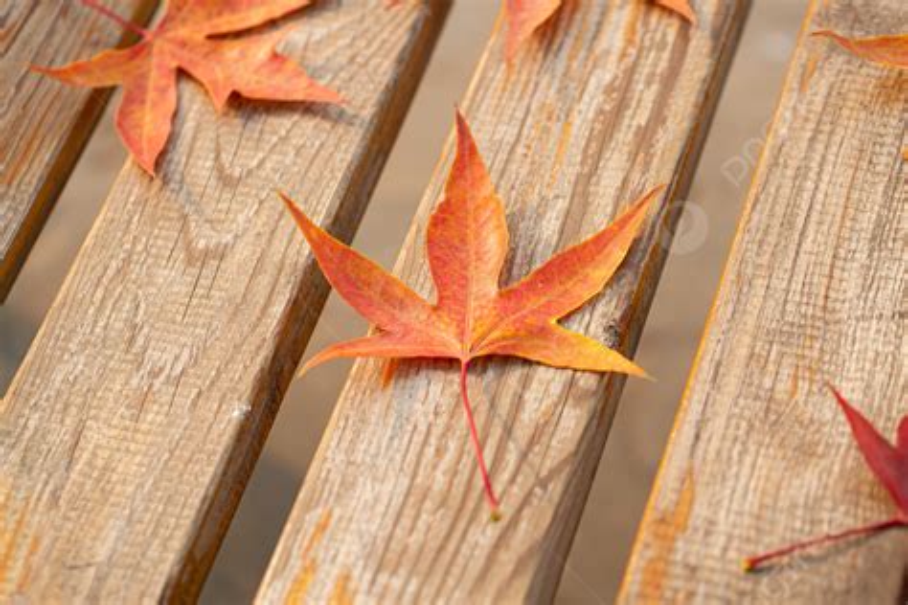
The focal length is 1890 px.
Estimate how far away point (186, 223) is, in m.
0.495
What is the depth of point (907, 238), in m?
0.469
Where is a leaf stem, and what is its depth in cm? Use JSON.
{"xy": [477, 445], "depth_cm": 43.8}
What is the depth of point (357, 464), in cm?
44.9
